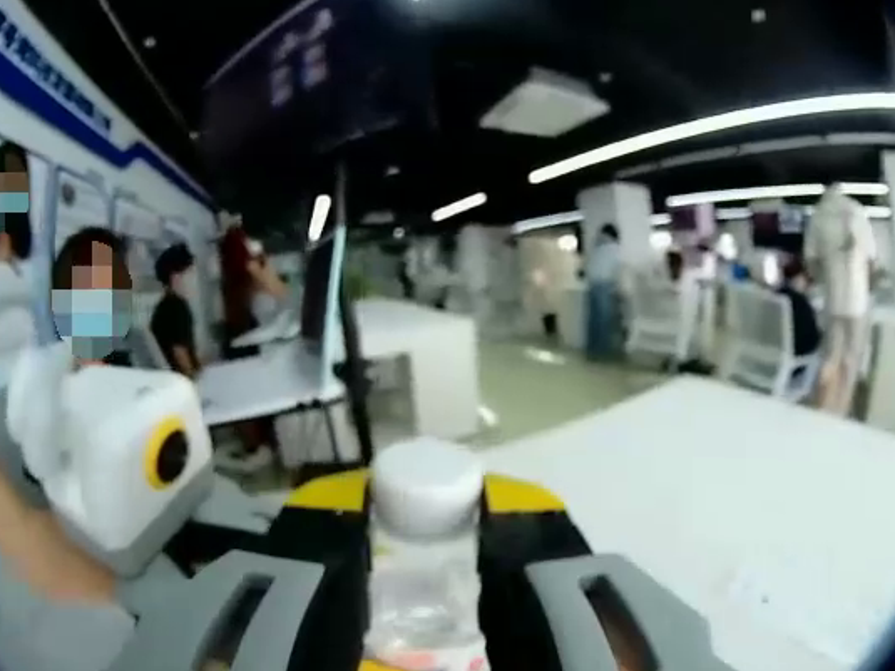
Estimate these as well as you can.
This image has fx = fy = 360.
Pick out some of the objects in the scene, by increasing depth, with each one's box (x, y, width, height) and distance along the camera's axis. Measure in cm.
- white desk: [355, 298, 125, 140], 199.1 cm
- white chair: [626, 274, 57, 84], 228.9 cm
- white ceiling air conditioner: [480, 69, 131, 68], 252.6 cm
- white ceiling light: [510, 211, 74, 25], 506.8 cm
- white ceiling light: [432, 192, 55, 31], 532.7 cm

